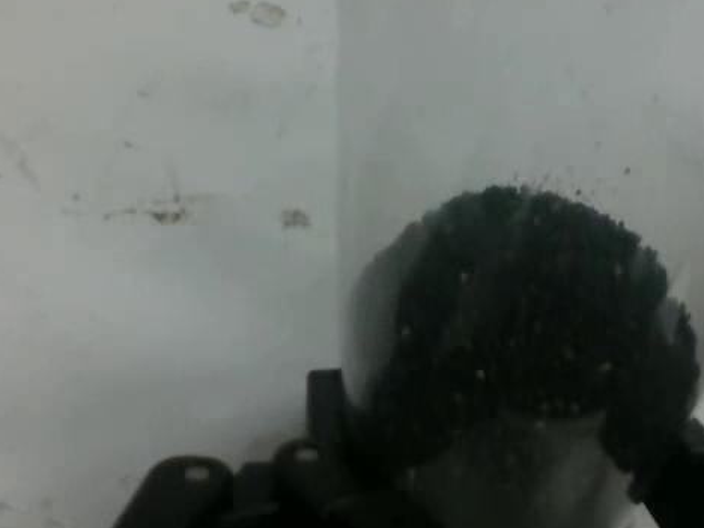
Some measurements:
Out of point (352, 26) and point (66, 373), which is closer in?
point (66, 373)

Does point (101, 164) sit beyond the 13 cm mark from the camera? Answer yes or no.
yes

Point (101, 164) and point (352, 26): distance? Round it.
about 9 cm

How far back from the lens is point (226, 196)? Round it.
about 26 cm

